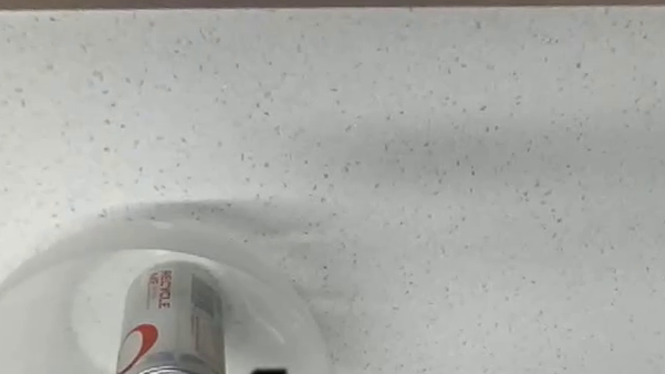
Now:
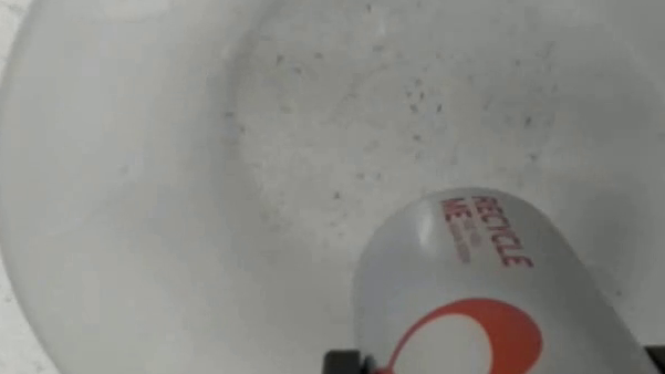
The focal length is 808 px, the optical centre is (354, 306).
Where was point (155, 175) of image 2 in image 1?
out of view
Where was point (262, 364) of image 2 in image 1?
out of view
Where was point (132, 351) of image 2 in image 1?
out of view
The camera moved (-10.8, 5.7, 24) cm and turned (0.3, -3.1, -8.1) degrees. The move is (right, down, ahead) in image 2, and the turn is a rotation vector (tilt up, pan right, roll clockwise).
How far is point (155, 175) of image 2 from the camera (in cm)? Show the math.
In image 1: out of view, so can't triangulate
Depth ~ 24.6 cm
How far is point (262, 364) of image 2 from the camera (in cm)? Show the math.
In image 1: out of view, so can't triangulate
Depth ~ 27.2 cm
